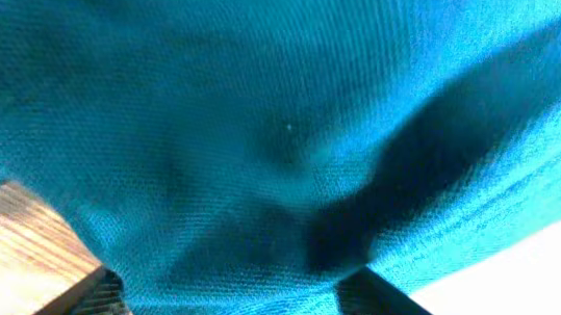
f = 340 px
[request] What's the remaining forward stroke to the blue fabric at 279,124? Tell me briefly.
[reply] Approx. 0.007 m.
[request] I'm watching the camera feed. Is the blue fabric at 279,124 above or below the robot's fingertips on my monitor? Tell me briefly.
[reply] The blue fabric at 279,124 appears above the robot's fingertips in the shot.
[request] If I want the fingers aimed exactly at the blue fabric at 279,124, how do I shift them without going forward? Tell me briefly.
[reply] 0.010 m right and 0.042 m up, then it's aligned.
